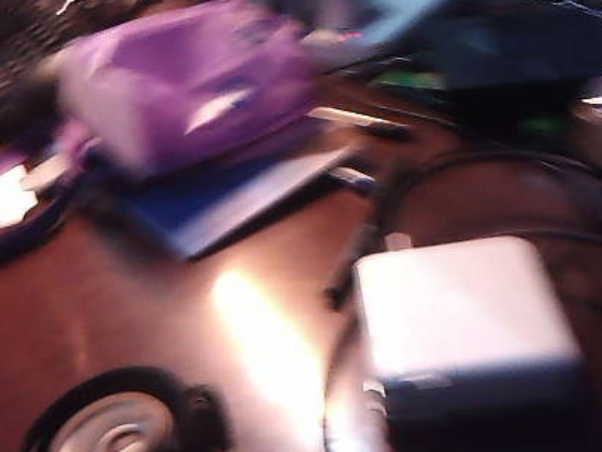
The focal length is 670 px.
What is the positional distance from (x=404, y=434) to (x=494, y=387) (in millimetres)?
41

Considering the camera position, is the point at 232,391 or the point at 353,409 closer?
the point at 353,409

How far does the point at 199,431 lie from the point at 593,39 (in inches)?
16.58

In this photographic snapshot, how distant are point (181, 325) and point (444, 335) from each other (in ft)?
0.46

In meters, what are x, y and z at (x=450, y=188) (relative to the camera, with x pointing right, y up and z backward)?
(0.092, 0.023, -0.412)

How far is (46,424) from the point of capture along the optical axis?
247 millimetres

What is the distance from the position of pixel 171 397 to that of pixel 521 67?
0.34 meters

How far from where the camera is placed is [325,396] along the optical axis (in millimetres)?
287

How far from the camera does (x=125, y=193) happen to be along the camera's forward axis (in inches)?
17.62

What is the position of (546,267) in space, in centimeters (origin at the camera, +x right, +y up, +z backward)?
(12.5, -2.1, -33.4)

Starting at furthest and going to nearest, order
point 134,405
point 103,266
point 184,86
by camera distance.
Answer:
point 184,86 > point 103,266 > point 134,405

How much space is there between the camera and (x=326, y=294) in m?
0.34

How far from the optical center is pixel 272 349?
12.52 inches

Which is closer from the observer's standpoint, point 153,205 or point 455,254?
point 455,254

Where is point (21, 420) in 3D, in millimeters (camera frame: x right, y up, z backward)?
(-120, -84, -306)

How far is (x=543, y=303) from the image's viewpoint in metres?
0.27

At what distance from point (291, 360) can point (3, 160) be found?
29.6 centimetres

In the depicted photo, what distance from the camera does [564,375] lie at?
0.824ft

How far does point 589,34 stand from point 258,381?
1.240 feet

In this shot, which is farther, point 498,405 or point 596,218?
point 596,218

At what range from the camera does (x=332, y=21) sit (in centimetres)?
59.7

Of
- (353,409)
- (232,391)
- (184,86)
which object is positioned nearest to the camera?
(353,409)

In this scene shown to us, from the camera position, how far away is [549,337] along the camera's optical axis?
0.840ft
